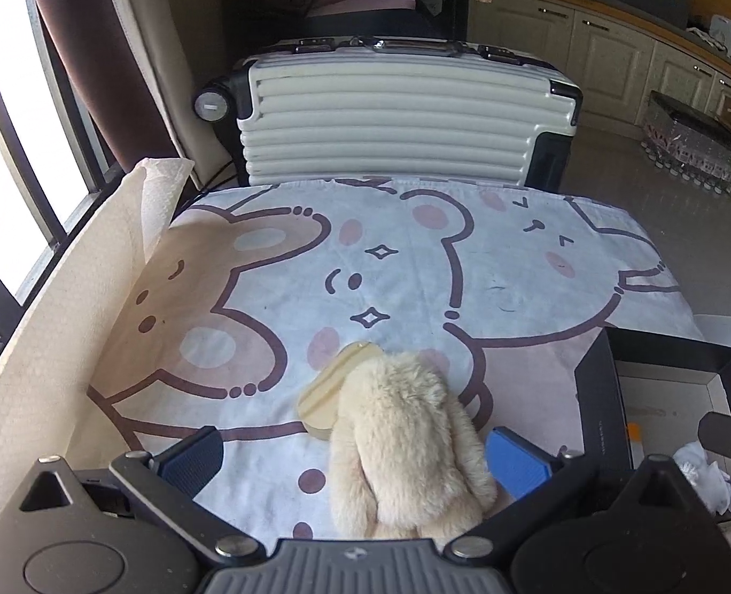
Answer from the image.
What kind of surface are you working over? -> I'm working over a surface covered by a cloth printed with cartoon animals.
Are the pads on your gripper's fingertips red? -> No, the pads on my fingertips are blue.
From the camera, how far is the bear-print cloth at pixel [409, 268]? -> Roughly 44.6cm.
what depth is the plush toy at pixel [404, 445] at -> I'd estimate 23.5cm.
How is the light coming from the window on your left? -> Very bright, almost washed out.
